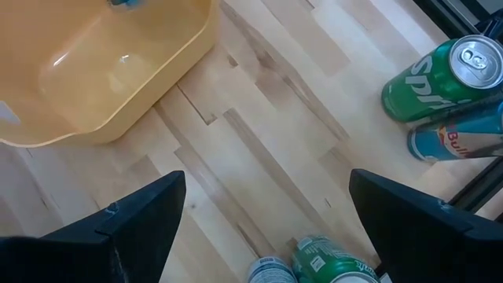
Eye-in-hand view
What's the left-right separation from the fingertips to the blue can located at (445, 142)?
1: right 206 millimeters
2: left 206 millimeters
1
How far is the blue can located at (445, 142) in front of your fingers, counting only the gripper's forward direction?
1: 166 millimeters
2: 103 millimeters
1
